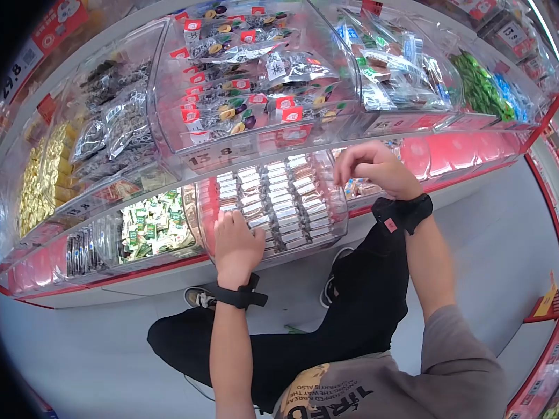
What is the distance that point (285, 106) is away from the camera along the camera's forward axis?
24.2 cm

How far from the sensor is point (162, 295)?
77.8 centimetres

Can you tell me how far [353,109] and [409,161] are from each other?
34.2 centimetres

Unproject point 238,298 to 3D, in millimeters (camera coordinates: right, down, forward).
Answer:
(-64, 132, 296)

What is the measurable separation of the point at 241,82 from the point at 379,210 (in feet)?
0.896

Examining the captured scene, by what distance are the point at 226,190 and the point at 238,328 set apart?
1.002 ft

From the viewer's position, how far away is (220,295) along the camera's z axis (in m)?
0.300

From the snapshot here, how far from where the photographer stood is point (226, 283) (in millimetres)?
304

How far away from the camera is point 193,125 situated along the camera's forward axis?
0.256 metres

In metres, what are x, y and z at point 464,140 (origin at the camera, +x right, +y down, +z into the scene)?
(0.709, -0.279, 0.569)

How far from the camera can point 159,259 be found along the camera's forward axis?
39.3 centimetres

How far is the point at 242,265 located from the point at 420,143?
55.9 cm

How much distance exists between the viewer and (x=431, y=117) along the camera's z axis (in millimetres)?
285

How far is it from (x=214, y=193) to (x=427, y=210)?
43.2 centimetres

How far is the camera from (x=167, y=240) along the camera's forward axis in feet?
1.426

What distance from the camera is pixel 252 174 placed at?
1.539ft

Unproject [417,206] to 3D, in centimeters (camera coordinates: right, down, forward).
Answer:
(19.3, -0.6, 25.8)
